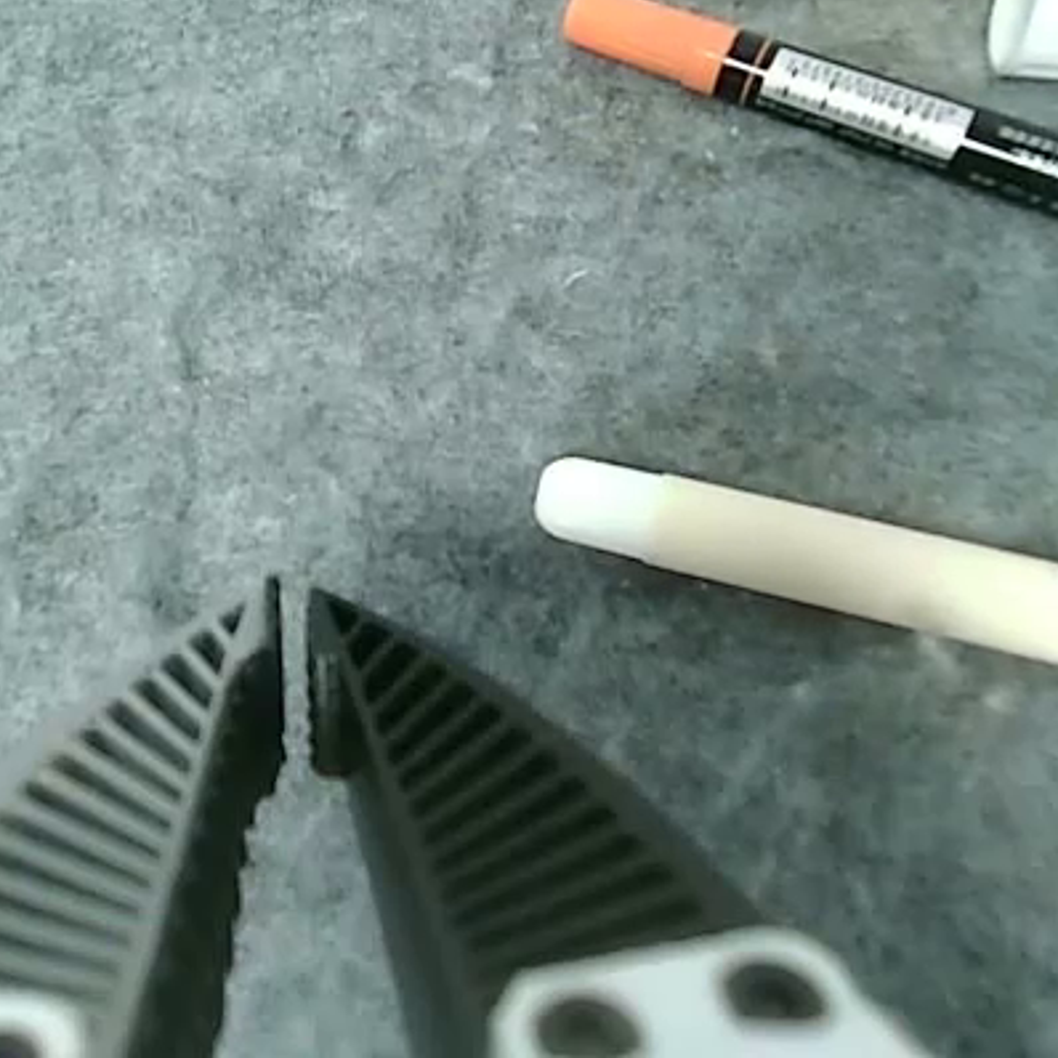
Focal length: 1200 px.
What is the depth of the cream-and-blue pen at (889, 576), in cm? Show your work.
Actual size ≈ 1.2 cm
Endpoints: (878, 620), (901, 529)
Size in the image = √((901 − 878)² + (620 − 529)²) = 94 px
Depth = focal length × actual size / size in the image = 1200 × 1.2 / 94 = 15.3 cm
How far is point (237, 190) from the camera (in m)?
0.190
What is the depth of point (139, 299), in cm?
18.5
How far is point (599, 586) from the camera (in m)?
0.162
